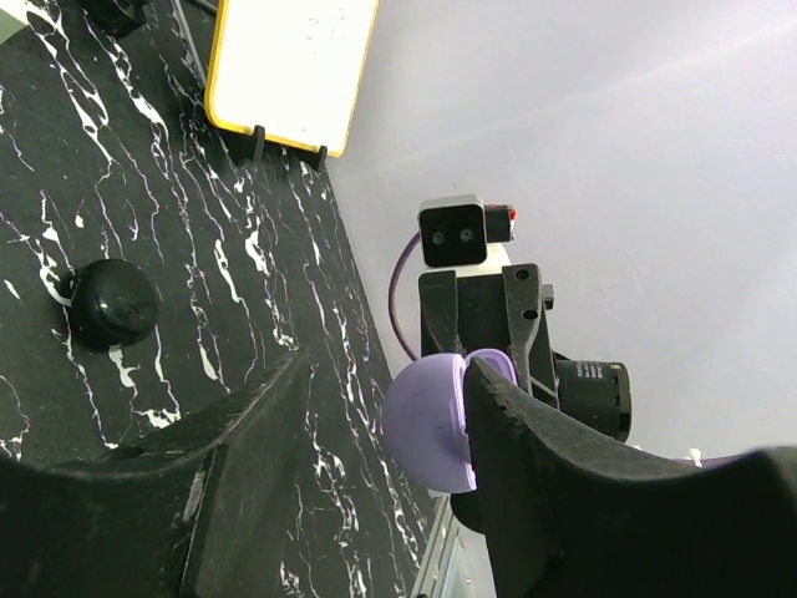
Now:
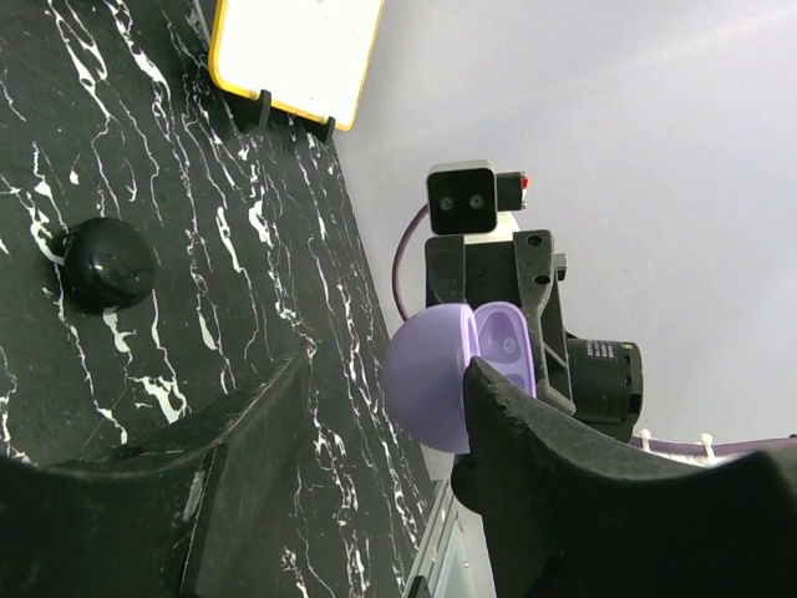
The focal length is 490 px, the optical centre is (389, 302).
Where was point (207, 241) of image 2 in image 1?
[206, 273]
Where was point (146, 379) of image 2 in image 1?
[150, 412]
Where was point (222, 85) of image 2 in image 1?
[217, 123]
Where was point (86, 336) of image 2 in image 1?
[93, 374]
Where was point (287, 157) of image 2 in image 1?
[281, 186]
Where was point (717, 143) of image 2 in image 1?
[697, 161]
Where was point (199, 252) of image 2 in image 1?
[199, 285]
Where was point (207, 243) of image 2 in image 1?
[206, 276]
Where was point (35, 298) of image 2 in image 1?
[45, 339]
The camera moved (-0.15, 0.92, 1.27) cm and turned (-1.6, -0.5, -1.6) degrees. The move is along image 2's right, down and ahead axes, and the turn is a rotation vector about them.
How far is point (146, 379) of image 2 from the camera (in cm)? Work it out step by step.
In image 1: (150, 412)
Lens distortion: small
With the camera's turn undone = (150, 412) rotated by (1.6, 0.5, 1.6) degrees = (154, 391)
Parallax in y = 391 − 379 = 12 px
Pixels from centre = 391 − 302 = 89 px
Depth = (focal length × move down − pixels from centre × move ahead) ÷ parallax = (490 × 0.92 − 89 × 1.27) ÷ 12 = (450.8 − 113.03) ÷ 12 = 337.77 ÷ 12 = 28.1 cm
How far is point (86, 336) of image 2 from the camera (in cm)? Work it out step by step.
In image 1: (93, 374)
Lens distortion: small
With the camera's turn undone = (93, 374) rotated by (1.6, 0.5, 1.6) degrees = (98, 352)
Parallax in y = 352 − 336 = 16 px
Pixels from centre = 352 − 302 = 50 px
Depth = (focal length × move down − pixels from centre × move ahead) ÷ parallax = (490 × 0.92 − 50 × 1.27) ÷ 16 = (450.8 − 63.5) ÷ 16 = 387.3 ÷ 16 = 24.2 cm
